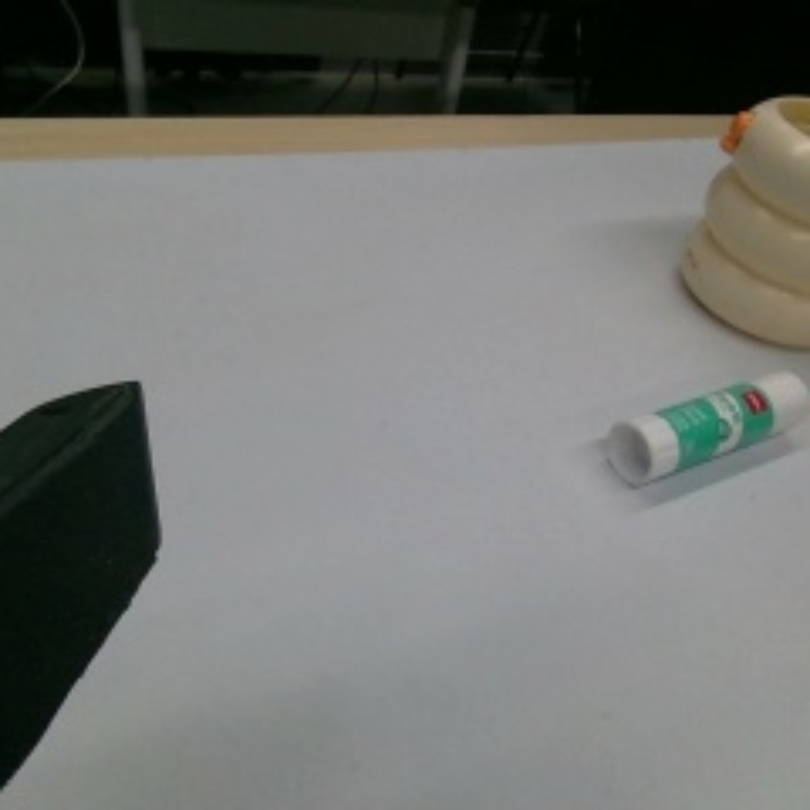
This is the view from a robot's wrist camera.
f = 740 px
- Do you know how wide the glue stick is? Report lengths in inches. Return JSON.
- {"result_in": 0.9}
